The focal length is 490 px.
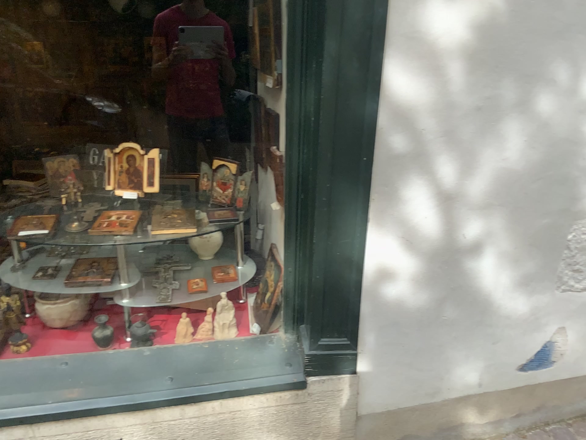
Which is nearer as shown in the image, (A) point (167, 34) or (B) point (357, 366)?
(A) point (167, 34)

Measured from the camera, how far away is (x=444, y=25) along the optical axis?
1239 millimetres

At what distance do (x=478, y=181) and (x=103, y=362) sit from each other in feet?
4.19

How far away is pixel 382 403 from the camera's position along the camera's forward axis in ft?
5.42

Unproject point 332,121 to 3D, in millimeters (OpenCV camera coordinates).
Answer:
(116, -261, 1283)

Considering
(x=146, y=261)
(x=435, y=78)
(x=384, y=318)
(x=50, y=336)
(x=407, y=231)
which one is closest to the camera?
(x=435, y=78)

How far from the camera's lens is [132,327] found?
175 cm

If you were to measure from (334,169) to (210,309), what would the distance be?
838 millimetres

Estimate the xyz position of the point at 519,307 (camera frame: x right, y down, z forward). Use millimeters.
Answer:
(785, 294, 1647)

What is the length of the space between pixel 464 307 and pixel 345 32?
954 mm

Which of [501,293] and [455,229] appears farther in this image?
[501,293]

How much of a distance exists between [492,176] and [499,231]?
19cm

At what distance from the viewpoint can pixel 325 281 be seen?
58.1 inches

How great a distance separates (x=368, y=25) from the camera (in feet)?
3.92

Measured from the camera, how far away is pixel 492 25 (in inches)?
49.7

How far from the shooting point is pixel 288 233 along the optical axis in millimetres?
1639

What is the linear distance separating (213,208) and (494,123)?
38.3 inches

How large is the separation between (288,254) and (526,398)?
41.6 inches

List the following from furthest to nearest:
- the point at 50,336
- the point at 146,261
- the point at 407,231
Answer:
the point at 146,261 > the point at 50,336 > the point at 407,231

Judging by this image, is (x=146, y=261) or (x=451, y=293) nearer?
(x=451, y=293)

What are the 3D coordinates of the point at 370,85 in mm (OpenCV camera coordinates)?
(214, -350, 1254)

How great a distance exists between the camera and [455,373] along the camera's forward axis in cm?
169

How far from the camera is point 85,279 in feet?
5.32
